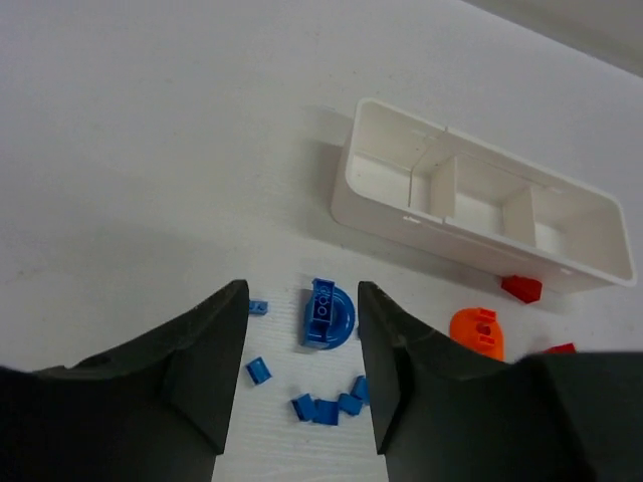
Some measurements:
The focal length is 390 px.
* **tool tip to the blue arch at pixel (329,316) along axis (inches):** 2.3
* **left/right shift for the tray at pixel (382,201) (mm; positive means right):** 49
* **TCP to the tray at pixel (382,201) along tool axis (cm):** 12.7
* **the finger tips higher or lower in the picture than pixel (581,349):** higher
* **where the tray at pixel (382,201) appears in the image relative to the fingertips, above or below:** above
